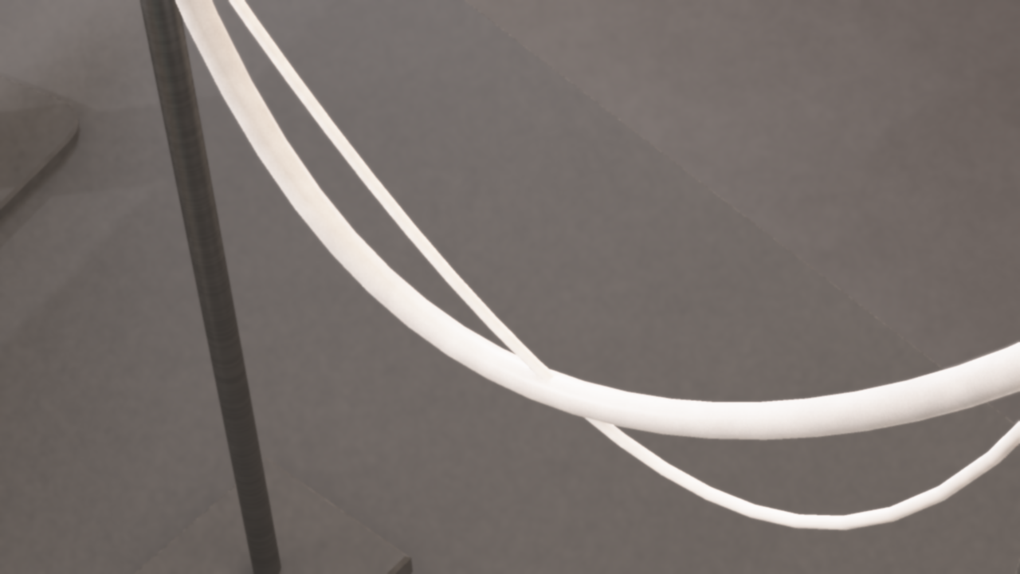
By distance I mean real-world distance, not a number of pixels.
* **point (x=998, y=328) to point (x=76, y=496) dist:** 114cm.
* **point (x=45, y=150) to point (x=206, y=391) dist:** 20cm.
* **point (x=880, y=102) to point (x=429, y=306) dist:** 150cm.
* **point (x=45, y=150) distance to camera:** 115cm.
* **z offset point (x=35, y=119) from point (x=76, y=496):** 17cm.
